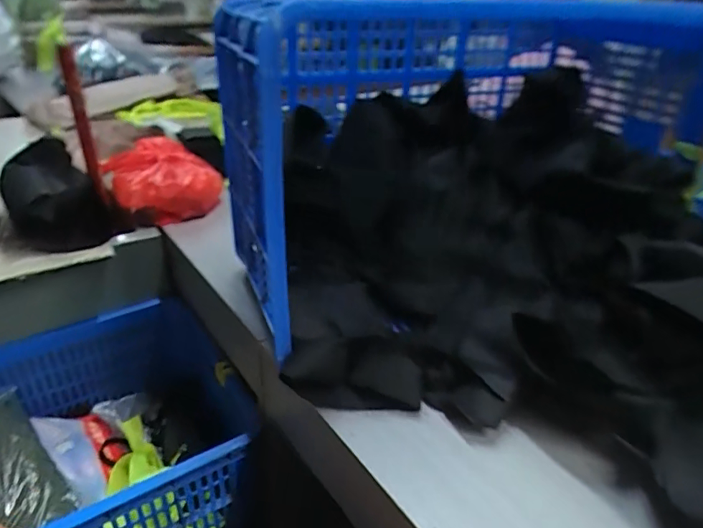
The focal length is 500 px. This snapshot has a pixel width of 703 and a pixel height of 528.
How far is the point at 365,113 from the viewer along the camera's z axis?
0.77 metres

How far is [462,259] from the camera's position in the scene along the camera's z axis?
0.66 metres

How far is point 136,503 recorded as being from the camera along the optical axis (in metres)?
0.62

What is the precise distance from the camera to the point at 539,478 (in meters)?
0.50

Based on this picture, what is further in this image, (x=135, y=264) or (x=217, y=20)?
(x=135, y=264)

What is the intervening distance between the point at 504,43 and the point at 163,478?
902mm

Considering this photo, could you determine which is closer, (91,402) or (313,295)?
(313,295)

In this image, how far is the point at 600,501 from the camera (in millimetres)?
486

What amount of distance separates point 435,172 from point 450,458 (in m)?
0.36

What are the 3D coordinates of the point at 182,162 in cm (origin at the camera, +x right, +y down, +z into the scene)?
(-33.2, -19.9, 98.4)

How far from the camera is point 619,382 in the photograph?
1.554 ft

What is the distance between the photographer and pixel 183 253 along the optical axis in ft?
2.86

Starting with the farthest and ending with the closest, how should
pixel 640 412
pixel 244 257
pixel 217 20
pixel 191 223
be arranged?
pixel 191 223 > pixel 244 257 > pixel 217 20 > pixel 640 412

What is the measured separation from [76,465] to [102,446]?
63 mm

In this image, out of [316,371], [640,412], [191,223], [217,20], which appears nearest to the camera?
[640,412]

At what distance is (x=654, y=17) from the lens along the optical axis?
72.3cm

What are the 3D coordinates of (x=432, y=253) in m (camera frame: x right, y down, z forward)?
(0.112, -0.014, 0.686)

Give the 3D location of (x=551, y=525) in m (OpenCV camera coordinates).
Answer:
(0.185, 0.242, 0.463)

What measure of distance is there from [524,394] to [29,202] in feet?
2.70

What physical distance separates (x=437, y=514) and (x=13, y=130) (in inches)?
72.54

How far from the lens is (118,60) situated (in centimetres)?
171.9

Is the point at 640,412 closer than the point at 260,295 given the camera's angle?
Yes

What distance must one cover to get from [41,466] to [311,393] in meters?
0.50
